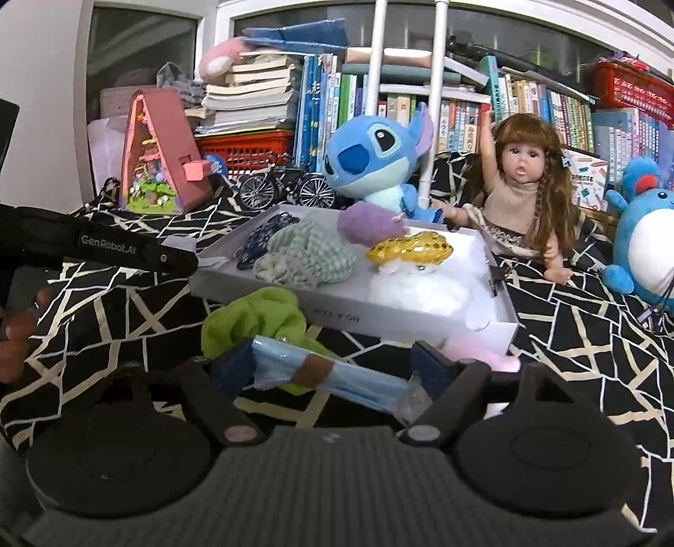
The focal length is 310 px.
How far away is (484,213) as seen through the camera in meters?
0.445

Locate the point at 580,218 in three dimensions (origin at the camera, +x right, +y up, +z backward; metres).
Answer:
(0.423, 0.085, -0.410)

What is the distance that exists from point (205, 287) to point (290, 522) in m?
0.270

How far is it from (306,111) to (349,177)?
0.198 m

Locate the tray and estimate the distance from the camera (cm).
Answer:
(379, 314), 23.9 cm

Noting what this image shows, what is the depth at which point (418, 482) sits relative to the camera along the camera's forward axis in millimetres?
42

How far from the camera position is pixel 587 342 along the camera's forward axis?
0.777ft

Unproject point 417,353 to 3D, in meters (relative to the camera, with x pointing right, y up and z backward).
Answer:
(0.035, -0.035, -0.123)

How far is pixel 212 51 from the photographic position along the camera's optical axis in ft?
1.760

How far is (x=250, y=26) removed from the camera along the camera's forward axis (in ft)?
2.259

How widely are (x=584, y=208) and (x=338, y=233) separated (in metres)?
0.460

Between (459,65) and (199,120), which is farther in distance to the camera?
(199,120)

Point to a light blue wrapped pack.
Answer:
(333, 373)

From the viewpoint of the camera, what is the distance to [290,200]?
54.1cm

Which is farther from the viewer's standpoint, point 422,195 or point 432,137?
point 422,195

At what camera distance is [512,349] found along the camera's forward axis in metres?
0.236

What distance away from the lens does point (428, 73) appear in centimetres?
45.4

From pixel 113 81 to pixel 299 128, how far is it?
477 mm

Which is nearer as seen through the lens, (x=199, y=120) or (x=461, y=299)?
(x=461, y=299)

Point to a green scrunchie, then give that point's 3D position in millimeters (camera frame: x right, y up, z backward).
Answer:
[257,320], at (-44, -31, -179)
